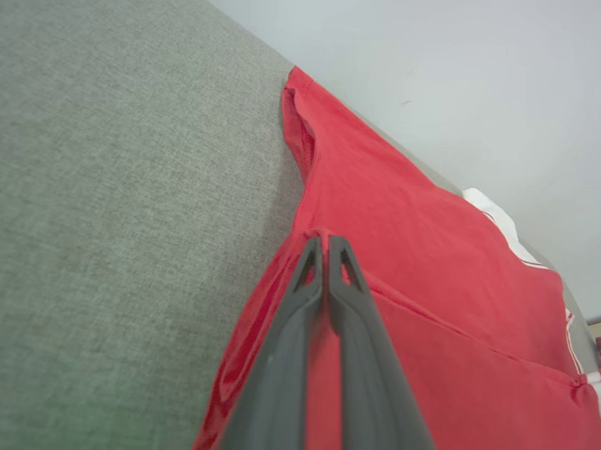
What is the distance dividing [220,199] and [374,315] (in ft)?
0.34

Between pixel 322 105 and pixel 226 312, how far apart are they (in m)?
0.20

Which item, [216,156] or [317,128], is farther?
[317,128]

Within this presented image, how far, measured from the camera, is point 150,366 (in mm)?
103

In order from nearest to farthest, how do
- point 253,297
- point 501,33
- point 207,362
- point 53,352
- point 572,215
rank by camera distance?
point 53,352
point 207,362
point 253,297
point 501,33
point 572,215

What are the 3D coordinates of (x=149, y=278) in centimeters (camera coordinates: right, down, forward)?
(-5.6, 2.0, 11.5)

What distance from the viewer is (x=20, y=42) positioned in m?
0.14

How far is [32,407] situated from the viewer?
83 mm

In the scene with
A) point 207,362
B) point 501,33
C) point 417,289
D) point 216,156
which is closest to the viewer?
point 207,362

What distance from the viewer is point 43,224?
0.11 m

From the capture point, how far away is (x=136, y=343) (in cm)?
10.4

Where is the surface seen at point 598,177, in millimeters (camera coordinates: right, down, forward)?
(614, -100, 565)

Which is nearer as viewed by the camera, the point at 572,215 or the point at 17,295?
the point at 17,295

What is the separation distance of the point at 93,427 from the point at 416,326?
0.531 feet

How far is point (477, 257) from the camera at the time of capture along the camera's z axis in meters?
0.28

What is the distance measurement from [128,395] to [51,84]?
5.14 inches

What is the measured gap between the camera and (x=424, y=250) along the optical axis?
9.21 inches

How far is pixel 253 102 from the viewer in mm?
211

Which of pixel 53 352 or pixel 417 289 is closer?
pixel 53 352

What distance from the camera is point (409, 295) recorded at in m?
0.20

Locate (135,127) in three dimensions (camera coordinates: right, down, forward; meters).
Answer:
(-0.076, -0.045, 0.145)

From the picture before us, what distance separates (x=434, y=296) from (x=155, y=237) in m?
0.18

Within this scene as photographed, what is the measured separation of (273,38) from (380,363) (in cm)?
47.9
